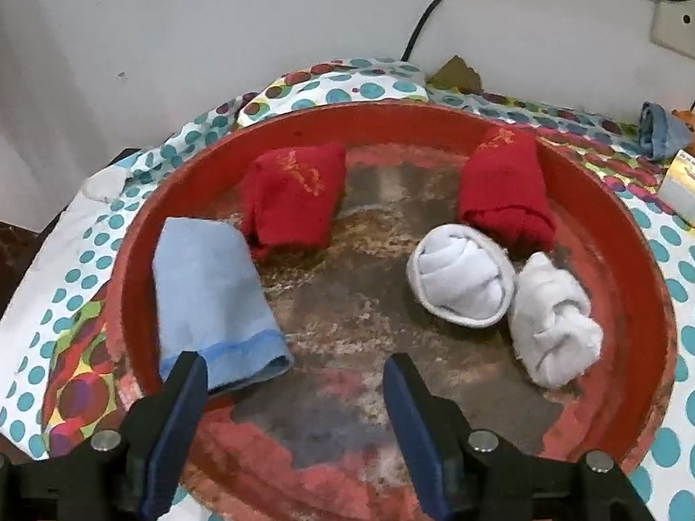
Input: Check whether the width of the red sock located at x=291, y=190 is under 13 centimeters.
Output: Yes.
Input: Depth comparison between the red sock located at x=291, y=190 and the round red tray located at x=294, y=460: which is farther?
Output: The red sock sits farther back.
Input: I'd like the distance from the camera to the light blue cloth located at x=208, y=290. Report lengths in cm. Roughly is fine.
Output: Looks like 20 centimeters.
